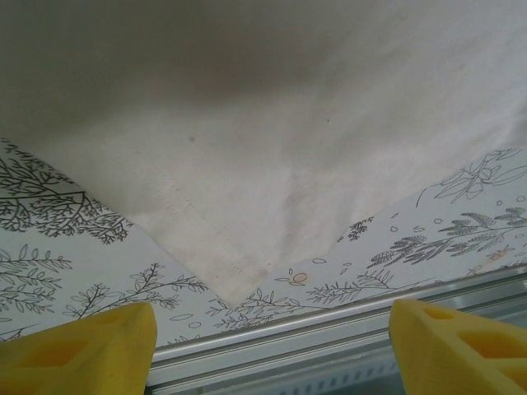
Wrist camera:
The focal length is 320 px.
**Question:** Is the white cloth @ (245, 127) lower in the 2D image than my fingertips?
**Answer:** No.

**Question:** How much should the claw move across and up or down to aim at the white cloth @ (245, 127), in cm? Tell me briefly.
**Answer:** Slide 0.9cm to the left and 4.6cm up.

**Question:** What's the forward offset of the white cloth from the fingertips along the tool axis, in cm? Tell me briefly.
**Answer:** 3.7cm or so.

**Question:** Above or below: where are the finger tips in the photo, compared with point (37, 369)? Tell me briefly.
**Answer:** The finger tips appear above point (37, 369) in the photo.

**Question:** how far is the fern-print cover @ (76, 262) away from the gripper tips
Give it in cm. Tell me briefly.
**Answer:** My estimate: 8.5cm.

